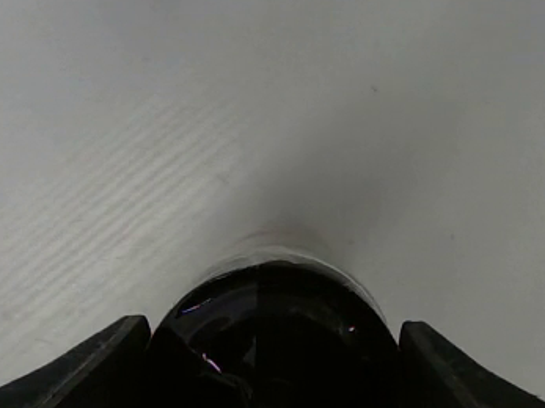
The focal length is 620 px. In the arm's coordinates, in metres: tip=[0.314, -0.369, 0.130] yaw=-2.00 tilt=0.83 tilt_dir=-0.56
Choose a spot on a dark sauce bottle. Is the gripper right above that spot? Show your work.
Dark sauce bottle: at (270, 393)
Spot straight below the gripper: (273, 332)
Gap right in the picture ≈ -0.003 m
Gap up in the picture ≈ -0.008 m
Picture right, in the arm's axes = (cos(yaw), sin(yaw)) = (cos(-2.00), sin(-2.00)) = (-0.416, -0.909)
Picture up, in the arm's axes = (-sin(yaw), cos(yaw)) = (0.909, -0.416)
Move = gap right · picture right + gap up · picture up = -0.003 · (-0.416, -0.909) + (-0.008) · (0.909, -0.416) = (-0.006, 0.006) m
Target = tip + move = (0.314, -0.369) + (-0.006, 0.006) = (0.308, -0.363) m
Distance to move = √((-0.006)² + 0.006²) = 0.008 m
Lined up (within 0.02 m)? 0.008 < 0.02, so yes
